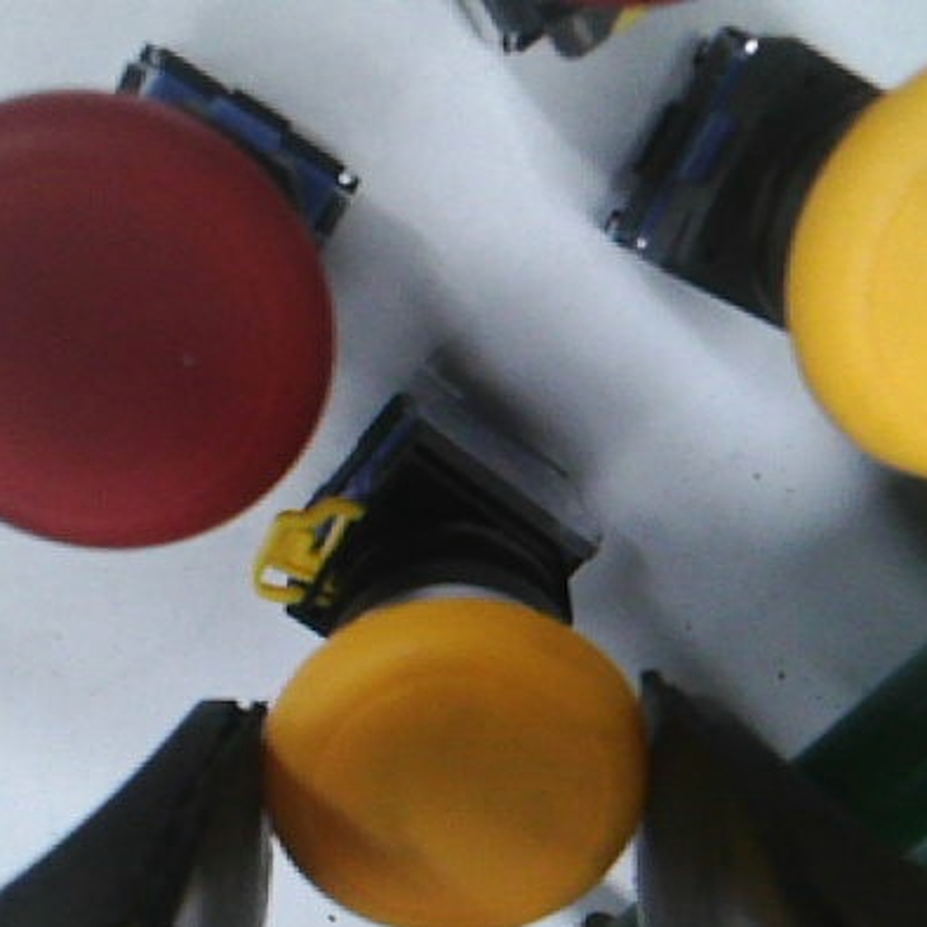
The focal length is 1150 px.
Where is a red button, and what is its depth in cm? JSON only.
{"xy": [95, 307], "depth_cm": 9.3}
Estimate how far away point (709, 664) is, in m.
0.197
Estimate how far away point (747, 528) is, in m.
0.188
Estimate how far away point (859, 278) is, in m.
0.097
